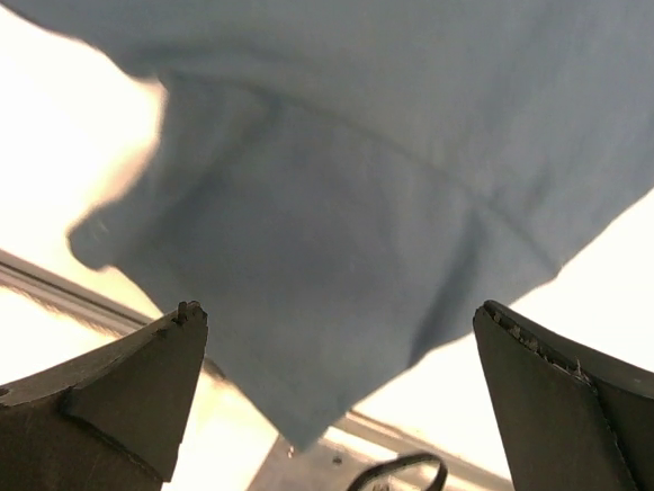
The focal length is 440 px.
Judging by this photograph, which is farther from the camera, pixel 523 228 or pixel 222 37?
pixel 523 228

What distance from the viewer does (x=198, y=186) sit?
0.738 ft

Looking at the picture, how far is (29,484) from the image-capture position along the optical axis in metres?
0.068

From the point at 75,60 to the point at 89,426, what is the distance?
0.189 meters

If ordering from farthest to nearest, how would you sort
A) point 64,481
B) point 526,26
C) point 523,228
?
point 523,228 > point 526,26 > point 64,481

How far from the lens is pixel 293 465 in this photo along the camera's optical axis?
0.253 meters

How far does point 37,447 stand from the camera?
0.068 metres

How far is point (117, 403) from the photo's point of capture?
0.091 meters

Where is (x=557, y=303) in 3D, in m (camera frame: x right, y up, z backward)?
(0.133, -0.033, -0.249)

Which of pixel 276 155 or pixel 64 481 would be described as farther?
pixel 276 155

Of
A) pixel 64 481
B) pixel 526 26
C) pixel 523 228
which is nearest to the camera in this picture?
pixel 64 481

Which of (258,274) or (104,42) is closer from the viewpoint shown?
(104,42)

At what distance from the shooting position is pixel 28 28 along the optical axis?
8.03 inches

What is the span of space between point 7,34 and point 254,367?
0.206 meters

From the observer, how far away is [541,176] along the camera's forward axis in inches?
8.78

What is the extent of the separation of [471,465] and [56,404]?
0.937 feet

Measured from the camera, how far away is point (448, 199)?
22.9cm

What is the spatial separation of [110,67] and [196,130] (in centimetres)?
4.7

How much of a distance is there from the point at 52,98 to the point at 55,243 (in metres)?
0.076

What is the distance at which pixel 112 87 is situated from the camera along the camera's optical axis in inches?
8.36

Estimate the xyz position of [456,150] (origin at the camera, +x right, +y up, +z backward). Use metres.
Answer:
(0.065, 0.048, -0.219)

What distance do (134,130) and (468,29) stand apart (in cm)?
16.6

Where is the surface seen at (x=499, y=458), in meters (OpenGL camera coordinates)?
(0.115, -0.142, -0.291)
